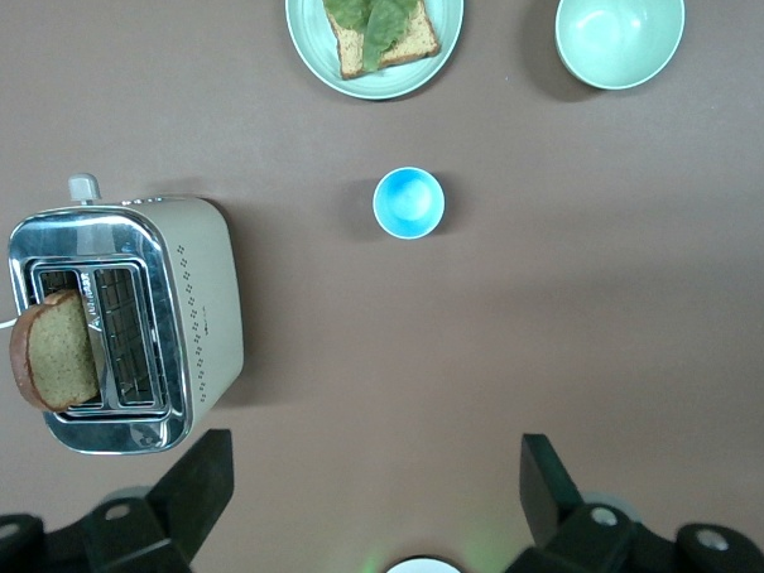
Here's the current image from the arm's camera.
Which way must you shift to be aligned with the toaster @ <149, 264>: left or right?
left
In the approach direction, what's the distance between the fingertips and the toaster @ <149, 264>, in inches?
Still 11.3in.
